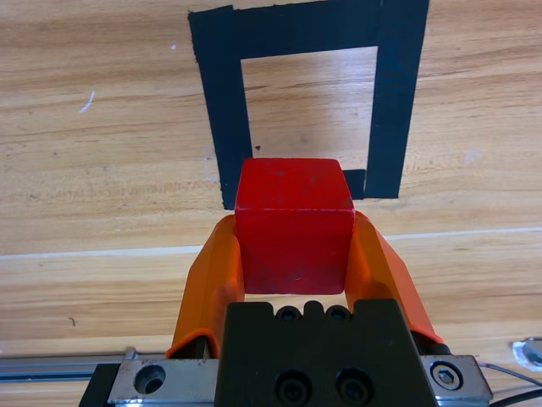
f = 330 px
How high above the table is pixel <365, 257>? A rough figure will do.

0.09 meters

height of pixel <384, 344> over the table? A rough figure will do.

0.12 meters

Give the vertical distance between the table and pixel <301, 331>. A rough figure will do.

0.12 meters

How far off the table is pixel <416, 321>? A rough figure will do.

0.11 meters

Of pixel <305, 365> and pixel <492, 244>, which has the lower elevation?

Pixel <492, 244>

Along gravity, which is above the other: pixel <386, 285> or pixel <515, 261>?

Pixel <386, 285>

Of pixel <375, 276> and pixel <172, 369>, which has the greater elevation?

Pixel <172, 369>

